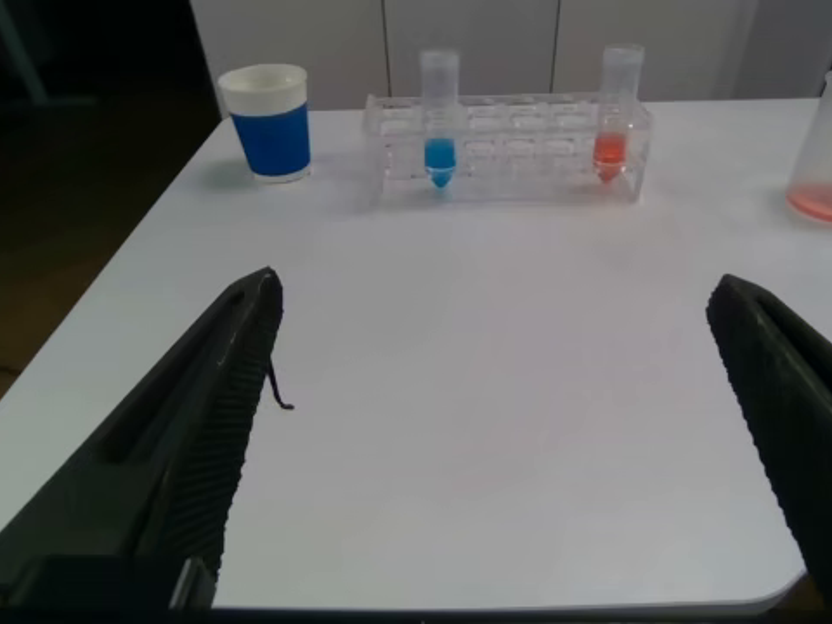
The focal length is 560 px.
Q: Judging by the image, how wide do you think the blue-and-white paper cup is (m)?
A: 0.064 m
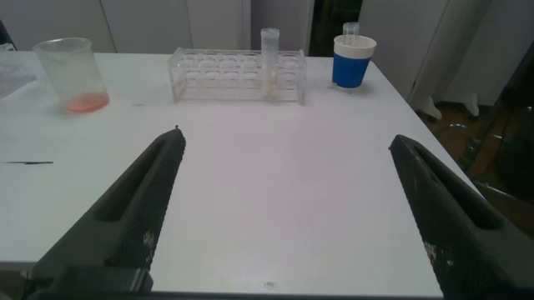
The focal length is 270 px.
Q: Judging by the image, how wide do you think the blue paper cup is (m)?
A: 0.063 m
